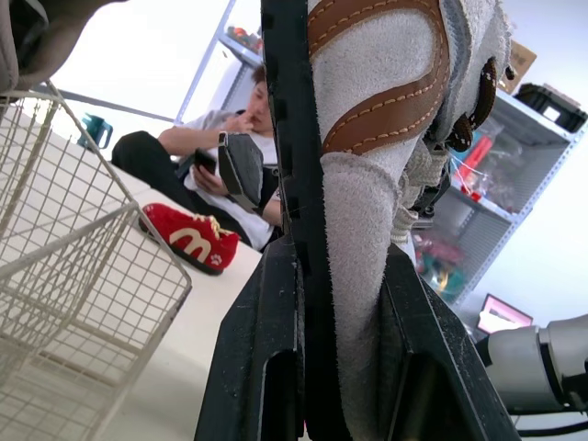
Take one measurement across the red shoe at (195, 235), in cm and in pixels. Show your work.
True size ~ 14.9 cm
Endpoints: (148, 204), (231, 260)
Size in the image = sqrt((231 - 148)**2 + (260 - 204)**2) = 100 px
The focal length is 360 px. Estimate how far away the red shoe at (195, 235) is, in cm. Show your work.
Distance = focal length * true size / size in the image = 360 * 14.9 / 100 = 53.6 cm
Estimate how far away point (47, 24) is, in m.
0.20
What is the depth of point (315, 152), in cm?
8.0
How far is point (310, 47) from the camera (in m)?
0.08
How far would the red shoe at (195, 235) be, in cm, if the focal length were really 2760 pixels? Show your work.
Distance = focal length * true size / size in the image = 2760 * 14.9 / 100 = 411.2 cm
